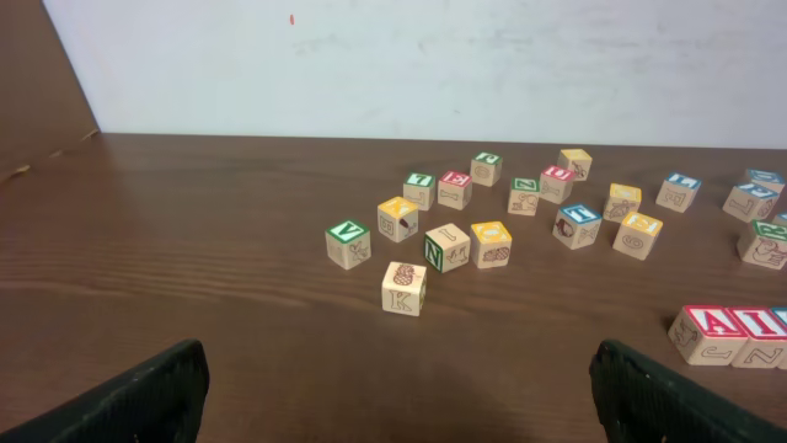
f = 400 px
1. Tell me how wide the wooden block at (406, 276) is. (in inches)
1.3 in or so.
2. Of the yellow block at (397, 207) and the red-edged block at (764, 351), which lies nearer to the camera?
The red-edged block is the nearer one.
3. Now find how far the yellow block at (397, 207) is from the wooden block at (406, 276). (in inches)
I get 4.0 in.
